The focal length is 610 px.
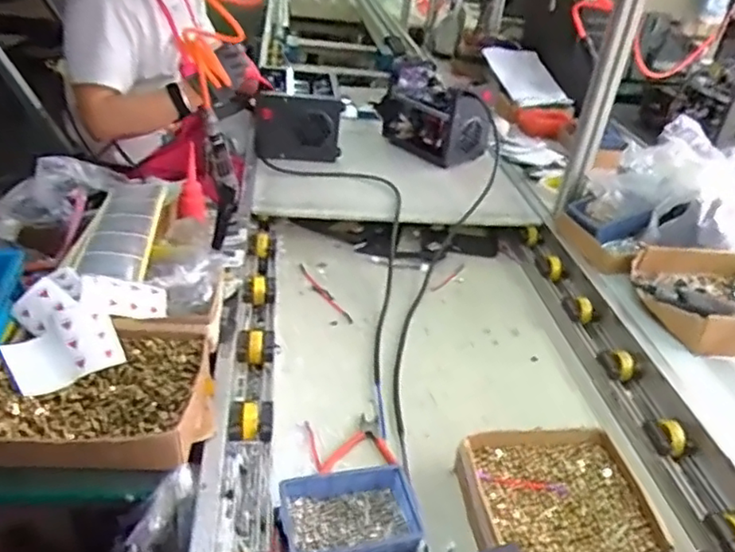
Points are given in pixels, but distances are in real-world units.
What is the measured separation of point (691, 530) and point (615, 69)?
0.767 m

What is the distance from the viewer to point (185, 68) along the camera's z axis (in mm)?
1358

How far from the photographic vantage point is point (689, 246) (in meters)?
1.092

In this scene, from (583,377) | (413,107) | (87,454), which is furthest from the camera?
(413,107)

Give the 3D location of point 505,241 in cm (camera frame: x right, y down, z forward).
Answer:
(30.0, -7.4, 130.3)

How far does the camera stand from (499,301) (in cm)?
111.2

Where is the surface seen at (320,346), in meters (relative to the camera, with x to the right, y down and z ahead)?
(-0.075, 0.112, 0.978)

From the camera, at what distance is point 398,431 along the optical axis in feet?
2.764

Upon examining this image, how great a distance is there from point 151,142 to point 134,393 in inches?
32.34

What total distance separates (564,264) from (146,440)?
87.2 centimetres

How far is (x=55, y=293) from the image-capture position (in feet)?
2.404

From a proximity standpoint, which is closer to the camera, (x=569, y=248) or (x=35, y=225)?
(x=35, y=225)

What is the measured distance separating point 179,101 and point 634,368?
1.002 m

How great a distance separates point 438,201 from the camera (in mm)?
1334

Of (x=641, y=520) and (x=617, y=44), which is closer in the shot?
(x=641, y=520)

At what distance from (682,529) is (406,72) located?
45.81 inches

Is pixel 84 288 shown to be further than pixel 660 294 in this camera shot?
No

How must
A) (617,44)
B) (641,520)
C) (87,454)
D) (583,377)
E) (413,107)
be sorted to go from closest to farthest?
1. (87,454)
2. (641,520)
3. (583,377)
4. (617,44)
5. (413,107)

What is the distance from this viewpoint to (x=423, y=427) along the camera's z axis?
0.845 meters

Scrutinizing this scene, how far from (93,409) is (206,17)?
996 mm

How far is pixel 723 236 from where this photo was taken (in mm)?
1091

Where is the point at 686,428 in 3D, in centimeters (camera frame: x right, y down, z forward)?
(43.3, 20.7, 80.8)

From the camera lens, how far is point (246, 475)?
0.715 meters
